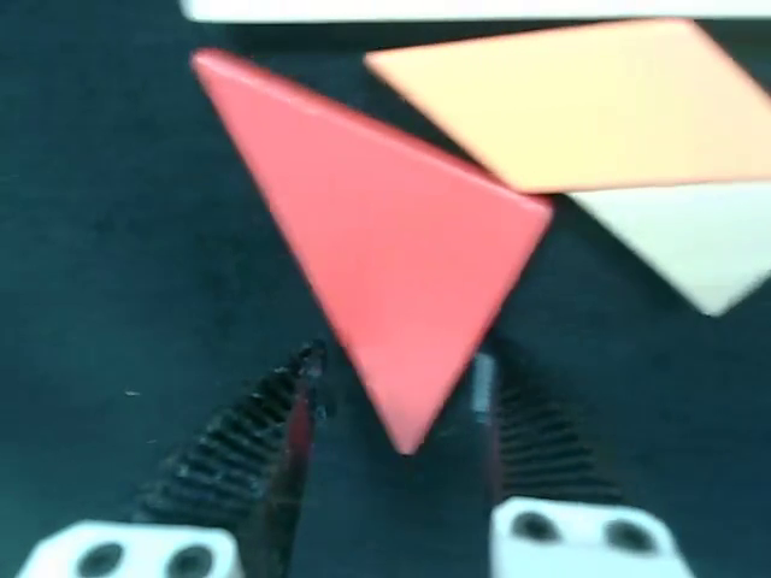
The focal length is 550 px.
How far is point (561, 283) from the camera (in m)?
0.112
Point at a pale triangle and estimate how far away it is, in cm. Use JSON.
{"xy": [688, 240], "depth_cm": 10.1}
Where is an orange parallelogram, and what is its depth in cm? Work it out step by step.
Location: (592, 102)
Edge pixels: (565, 28), (574, 189)
Apparent span = sqrt((574 - 565)^2 + (189 - 28)^2) = 161 px
Physical span: about 2.7 cm
Depth = focal length * physical span / apparent span = 550 * 2.7 / 161 = 9.2 cm
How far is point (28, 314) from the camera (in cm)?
14.6
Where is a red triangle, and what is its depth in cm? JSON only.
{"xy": [386, 265], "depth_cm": 11.3}
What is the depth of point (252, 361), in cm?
14.0
